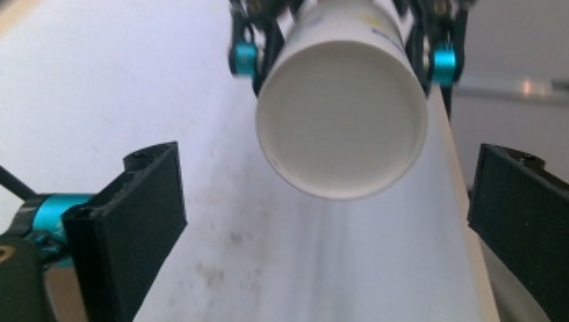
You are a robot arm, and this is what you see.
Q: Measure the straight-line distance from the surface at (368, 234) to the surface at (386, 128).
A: 0.162 m
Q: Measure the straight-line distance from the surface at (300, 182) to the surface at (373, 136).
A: 0.028 m
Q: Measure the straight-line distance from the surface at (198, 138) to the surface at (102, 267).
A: 0.258 m
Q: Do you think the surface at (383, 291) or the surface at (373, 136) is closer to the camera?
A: The surface at (373, 136) is closer to the camera.
